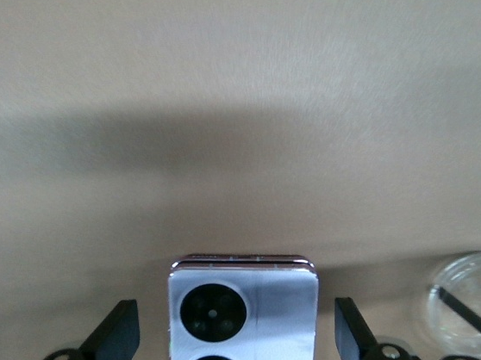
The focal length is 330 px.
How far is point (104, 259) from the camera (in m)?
0.173
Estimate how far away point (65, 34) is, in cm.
15.0
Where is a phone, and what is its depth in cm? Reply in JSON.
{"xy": [242, 310], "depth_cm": 16.5}
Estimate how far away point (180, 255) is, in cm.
17.4
